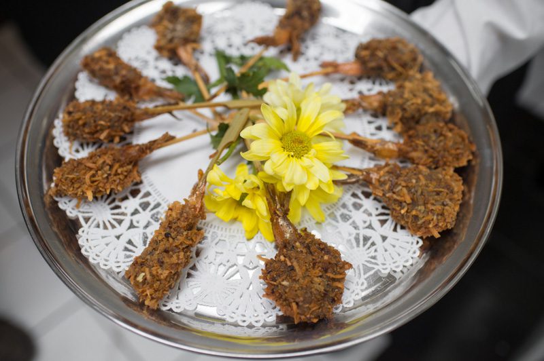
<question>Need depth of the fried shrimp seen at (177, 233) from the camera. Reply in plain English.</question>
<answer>The fried shrimp seen at (177, 233) sits about 44.6 cm away.</answer>
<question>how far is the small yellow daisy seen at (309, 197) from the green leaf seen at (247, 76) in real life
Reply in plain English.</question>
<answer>My estimate is 10.8 cm.</answer>
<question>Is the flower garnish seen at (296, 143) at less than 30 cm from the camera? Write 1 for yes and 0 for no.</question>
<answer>0</answer>
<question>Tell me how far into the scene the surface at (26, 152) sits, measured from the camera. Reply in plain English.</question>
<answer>It's about 50.1 cm away.</answer>
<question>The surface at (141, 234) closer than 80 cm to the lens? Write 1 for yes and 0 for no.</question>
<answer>1</answer>
